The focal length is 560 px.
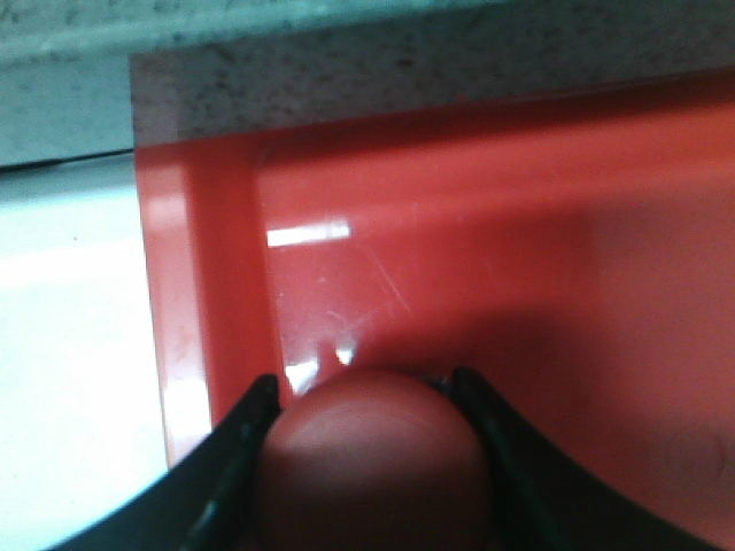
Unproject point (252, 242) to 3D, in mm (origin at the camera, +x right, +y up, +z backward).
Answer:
(-33, 6, -166)

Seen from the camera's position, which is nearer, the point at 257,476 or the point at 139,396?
the point at 257,476

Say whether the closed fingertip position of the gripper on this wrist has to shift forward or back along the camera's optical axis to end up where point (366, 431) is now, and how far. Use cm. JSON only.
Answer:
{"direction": "back", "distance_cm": 2.9}

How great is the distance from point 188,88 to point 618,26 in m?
0.07

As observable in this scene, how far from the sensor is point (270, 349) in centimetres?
16.5

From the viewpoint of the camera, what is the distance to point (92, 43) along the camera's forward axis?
82 millimetres

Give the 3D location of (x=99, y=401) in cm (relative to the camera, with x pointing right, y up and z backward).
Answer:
(-7.9, -4.2, -17.0)

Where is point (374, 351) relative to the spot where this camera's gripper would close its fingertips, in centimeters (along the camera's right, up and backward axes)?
(0.0, 0.5, -5.1)

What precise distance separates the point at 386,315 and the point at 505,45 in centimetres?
9.1

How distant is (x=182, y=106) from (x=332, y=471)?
0.227ft

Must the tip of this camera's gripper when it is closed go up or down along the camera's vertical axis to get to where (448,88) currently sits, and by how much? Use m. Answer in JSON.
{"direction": "up", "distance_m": 0.066}

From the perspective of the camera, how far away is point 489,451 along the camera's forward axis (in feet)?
0.29

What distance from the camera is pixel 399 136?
6.71 inches

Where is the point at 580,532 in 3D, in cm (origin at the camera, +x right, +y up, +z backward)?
(2.4, -3.0, -6.3)

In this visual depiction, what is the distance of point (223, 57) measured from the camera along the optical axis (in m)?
0.09

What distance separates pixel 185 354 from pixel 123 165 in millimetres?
71

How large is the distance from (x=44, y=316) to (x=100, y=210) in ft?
0.12

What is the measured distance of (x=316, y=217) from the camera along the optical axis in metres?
0.17

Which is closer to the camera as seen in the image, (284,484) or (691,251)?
(284,484)

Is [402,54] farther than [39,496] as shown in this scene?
No

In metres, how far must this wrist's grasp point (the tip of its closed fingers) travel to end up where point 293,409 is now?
0.03

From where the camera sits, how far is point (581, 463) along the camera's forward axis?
0.529ft

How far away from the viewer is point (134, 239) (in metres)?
0.17

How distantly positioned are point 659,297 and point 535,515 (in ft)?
0.39

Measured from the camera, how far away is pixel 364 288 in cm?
16.9
